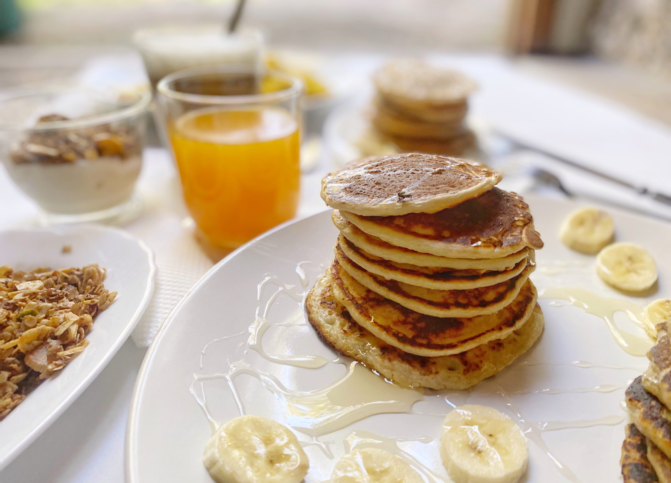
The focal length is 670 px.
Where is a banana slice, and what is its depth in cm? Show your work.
Position in the image: (627, 267)
Edges: (596, 257), (656, 276)
Span in pixels = √((656 - 596)² + (276 - 257)²) = 63 px
Physical span ≈ 3.0 cm
Distance from the camera = focal length · physical span / span in pixels = 670 · 3.0 / 63 = 31.9 cm
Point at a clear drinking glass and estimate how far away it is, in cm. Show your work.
Position in the image: (235, 147)
Edges: (218, 67), (252, 237)
Span in pixels = √((252 - 218)² + (237 - 67)²) = 173 px
Physical span ≈ 9.8 cm
Distance from the camera = focal length · physical span / span in pixels = 670 · 9.8 / 173 = 38.0 cm
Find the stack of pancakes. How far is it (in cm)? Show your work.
Position in the image: (427, 270)
Edges: (369, 159), (482, 379)
Span in pixels = √((482 - 369)² + (379 - 159)²) = 247 px
Physical span ≈ 9.9 cm
Distance from the camera = focal length · physical span / span in pixels = 670 · 9.9 / 247 = 26.9 cm
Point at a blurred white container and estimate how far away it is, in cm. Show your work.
Position in the image: (195, 48)
Edges: (138, 49), (262, 46)
Span in pixels = √((262 - 138)² + (49 - 46)²) = 124 px
Physical span ≈ 8.9 cm
Distance from the camera = focal length · physical span / span in pixels = 670 · 8.9 / 124 = 48.1 cm
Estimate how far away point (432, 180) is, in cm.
27.3
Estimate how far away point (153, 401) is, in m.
0.238
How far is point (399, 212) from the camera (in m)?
0.260
